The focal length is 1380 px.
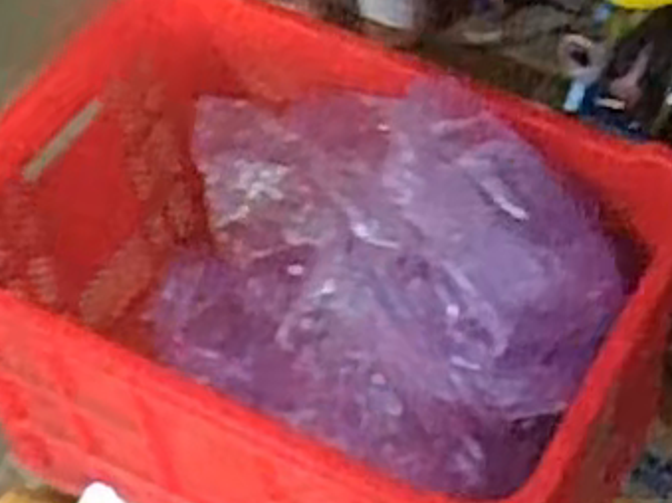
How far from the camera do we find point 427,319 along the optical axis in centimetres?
104.3

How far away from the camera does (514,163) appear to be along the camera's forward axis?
106.9cm

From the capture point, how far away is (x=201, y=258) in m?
1.146

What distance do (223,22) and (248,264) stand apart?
215 mm

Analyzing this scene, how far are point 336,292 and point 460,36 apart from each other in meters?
0.358

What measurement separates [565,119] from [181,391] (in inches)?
14.87

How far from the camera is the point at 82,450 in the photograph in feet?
3.801

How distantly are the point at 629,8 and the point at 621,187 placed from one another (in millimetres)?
143

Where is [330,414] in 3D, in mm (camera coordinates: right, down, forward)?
(-3, 124, 1055)

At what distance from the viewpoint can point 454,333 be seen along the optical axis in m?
1.046

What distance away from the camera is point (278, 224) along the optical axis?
3.612 feet

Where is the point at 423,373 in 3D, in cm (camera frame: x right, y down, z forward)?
(6.8, 9.3, 105.3)

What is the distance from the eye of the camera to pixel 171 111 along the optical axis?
1.184 metres

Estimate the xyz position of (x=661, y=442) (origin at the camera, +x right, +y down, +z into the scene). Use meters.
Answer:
(0.349, 0.206, 1.448)

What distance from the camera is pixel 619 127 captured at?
1116mm

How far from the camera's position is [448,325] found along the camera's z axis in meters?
1.043

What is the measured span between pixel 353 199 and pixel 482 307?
0.127 meters
